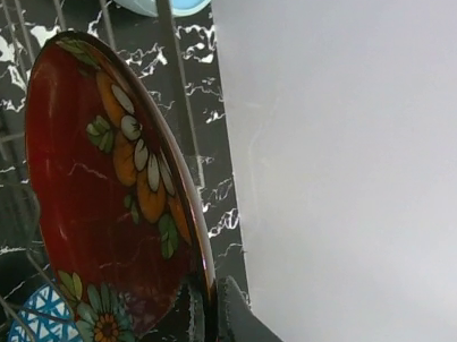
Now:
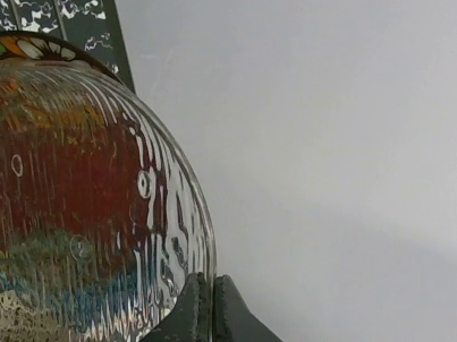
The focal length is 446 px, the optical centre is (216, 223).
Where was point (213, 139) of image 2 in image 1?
[312, 204]
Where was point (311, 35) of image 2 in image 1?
[448, 101]
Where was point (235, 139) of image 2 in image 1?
[337, 208]
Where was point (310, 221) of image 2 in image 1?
[416, 317]
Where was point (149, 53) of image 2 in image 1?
[253, 102]
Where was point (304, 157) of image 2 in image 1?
[419, 243]
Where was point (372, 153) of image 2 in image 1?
out of view
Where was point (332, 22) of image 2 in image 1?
out of view
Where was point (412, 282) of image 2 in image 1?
out of view
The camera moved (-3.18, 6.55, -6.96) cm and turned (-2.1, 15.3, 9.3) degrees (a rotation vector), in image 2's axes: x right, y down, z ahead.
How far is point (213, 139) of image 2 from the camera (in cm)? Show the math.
Match in image 1: (312, 204)
Lens distortion: small
With the camera's turn undone = (312, 204) rotated by (2.1, -15.3, -9.3) degrees = (186, 183)
Shift in y = 183 - 139 = 44 px
Pixels from centre = 183 - 223 = -40 px
Depth = (focal length · move down - pixels from centre · move ahead) / shift = (446 · 6.55 - (-40) · (-6.96)) / 44 = (2921.3 - 278.4) / 44 = 2642.9 / 44 = 60.1 cm
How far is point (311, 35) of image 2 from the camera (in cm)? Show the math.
Match in image 1: (448, 101)
Lens distortion: small
With the camera's turn undone = (448, 101) rotated by (2.1, -15.3, -9.3) degrees = (293, 71)
Shift in y = 71 - 35 = 36 px
Pixels from centre = 71 - 223 = -152 px
Depth = (focal length · move down - pixels from centre · move ahead) / shift = (446 · 6.55 - (-152) · (-6.96)) / 36 = (2921.3 - 1057.92) / 36 = 1863.38 / 36 = 51.8 cm
